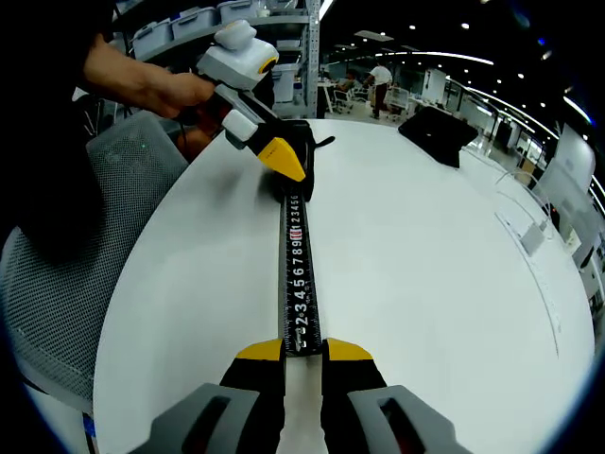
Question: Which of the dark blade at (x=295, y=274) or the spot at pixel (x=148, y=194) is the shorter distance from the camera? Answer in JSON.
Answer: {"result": "dark blade at (x=295, y=274)"}

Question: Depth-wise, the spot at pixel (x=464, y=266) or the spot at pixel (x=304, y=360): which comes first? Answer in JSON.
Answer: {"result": "spot at pixel (x=304, y=360)"}

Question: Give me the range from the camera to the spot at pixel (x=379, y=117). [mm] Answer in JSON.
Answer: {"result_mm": 3391}

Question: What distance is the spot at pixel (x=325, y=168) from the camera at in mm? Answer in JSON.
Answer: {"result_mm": 296}

